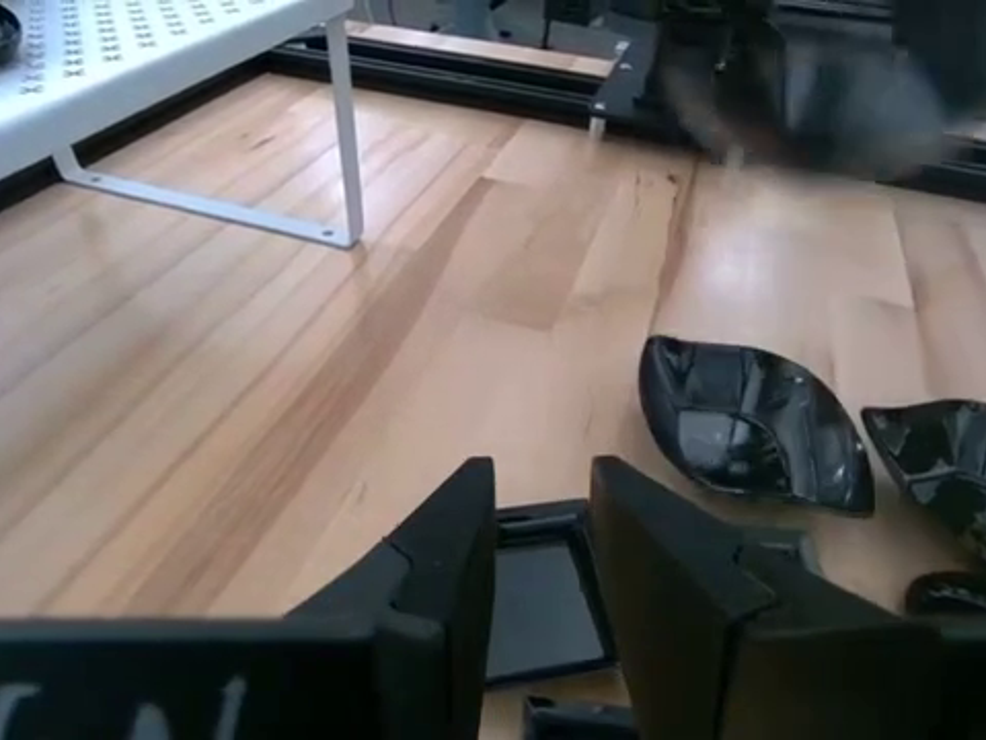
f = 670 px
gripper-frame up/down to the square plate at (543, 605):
88 mm down
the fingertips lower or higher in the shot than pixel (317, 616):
higher
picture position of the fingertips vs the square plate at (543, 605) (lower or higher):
higher
